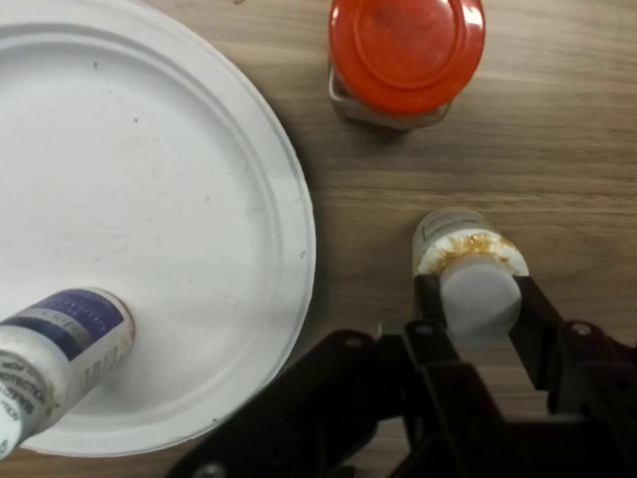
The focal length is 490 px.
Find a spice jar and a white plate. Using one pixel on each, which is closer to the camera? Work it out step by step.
Spice jar: at (407, 44), depth ≈ 13.4 cm
White plate: at (135, 193), depth ≈ 23.8 cm
Comparison: 13.4 < 23.8
Closer: spice jar
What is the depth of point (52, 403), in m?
0.184
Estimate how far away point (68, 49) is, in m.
0.209
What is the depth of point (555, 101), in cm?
24.7
